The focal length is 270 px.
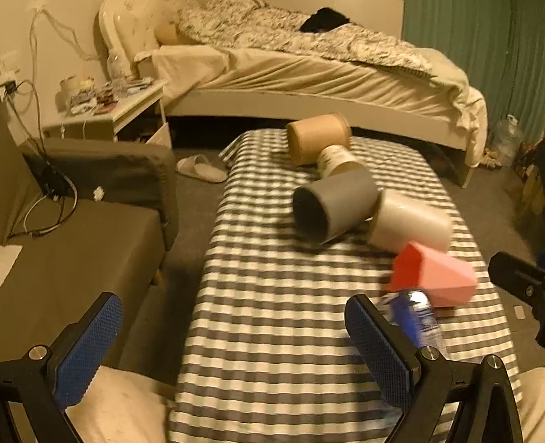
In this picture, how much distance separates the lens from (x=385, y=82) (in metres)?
1.116

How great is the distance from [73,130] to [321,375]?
1.052m

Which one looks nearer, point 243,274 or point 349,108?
point 243,274

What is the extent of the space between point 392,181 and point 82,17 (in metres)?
1.434

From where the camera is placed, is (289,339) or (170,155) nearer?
(289,339)

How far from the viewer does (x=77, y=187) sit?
66.0cm

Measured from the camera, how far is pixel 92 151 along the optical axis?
1.999 feet

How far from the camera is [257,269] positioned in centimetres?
29.5

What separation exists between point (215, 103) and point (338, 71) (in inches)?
24.61

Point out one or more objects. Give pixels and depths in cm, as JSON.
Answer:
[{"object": "white cup", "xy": [410, 221], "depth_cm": 28.2}, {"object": "grey cup", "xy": [333, 206], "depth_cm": 29.1}, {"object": "pink faceted cup", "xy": [437, 275], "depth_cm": 23.2}, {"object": "checked tablecloth", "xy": [278, 339], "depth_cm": 23.7}, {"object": "cluttered nightstand", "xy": [107, 111], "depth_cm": 75.4}, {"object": "tan cup", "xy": [316, 137], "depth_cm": 41.2}]

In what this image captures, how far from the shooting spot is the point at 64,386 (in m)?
0.051

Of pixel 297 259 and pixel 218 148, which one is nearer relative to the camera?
pixel 297 259

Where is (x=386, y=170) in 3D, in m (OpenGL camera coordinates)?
(0.216, 0.094, -0.472)

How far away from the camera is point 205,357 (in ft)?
0.710

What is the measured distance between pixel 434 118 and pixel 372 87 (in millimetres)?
386

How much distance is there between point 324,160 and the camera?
0.391 metres

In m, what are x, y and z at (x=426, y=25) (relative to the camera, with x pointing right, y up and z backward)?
(1.719, 1.999, -1.933)

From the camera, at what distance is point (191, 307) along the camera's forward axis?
0.780 m
